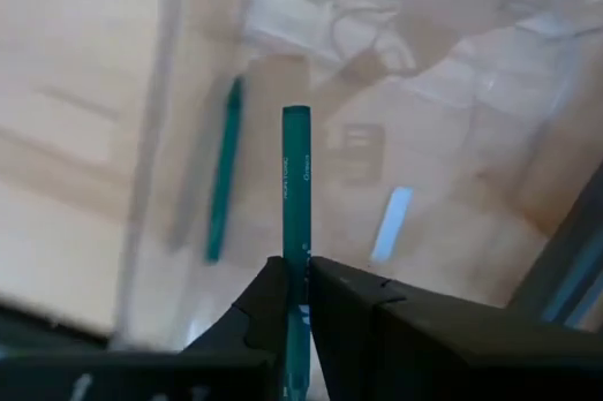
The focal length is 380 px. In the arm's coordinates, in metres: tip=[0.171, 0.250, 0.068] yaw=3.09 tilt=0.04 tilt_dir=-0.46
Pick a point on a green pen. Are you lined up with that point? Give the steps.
Green pen: at (294, 207)
Going straight down, the gripper lands at: (292, 187)
Offset right in the picture ≈ -0.002 m
Offset up in the picture ≈ 0.020 m (measured in the arm's xy plane; from this camera angle, the point appears below the landing spot)
Picture right, in the arm's axes = (cos(yaw), sin(yaw)) = (cos(3.09), sin(3.09)) = (-0.999, 0.052)
Picture up, in the arm's axes = (-sin(yaw), cos(yaw)) = (-0.052, -0.999)
Move = offset right * picture right + offset up * picture up = -0.002 * (-0.999, 0.052) + 0.020 * (-0.052, -0.999) = (0.001, -0.020) m
New position = tip + move = (0.171, 0.250) + (0.001, -0.020) = (0.172, 0.230) m
Length of the move = sqrt(0.001^2 + (-0.020)^2) = 0.02002 m
Lined up (within 0.02 m)? 0.02002 >= 0.02, so no
